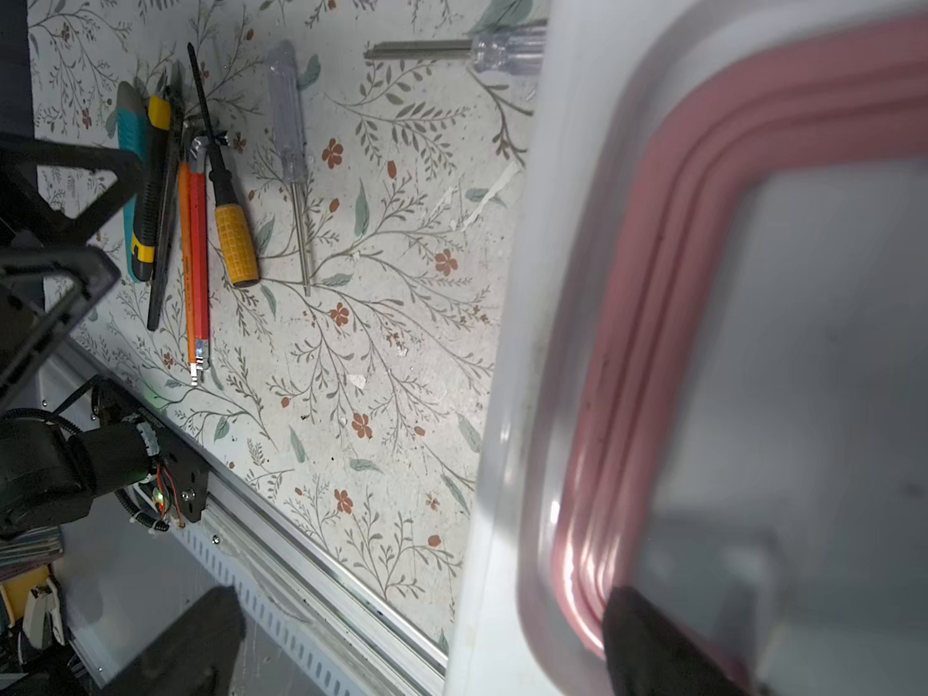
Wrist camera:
In gripper coordinates, how is the handle near (232, 224) offset from the fingertips? 0.135 m to the left / 0.036 m up / 0.261 m forward
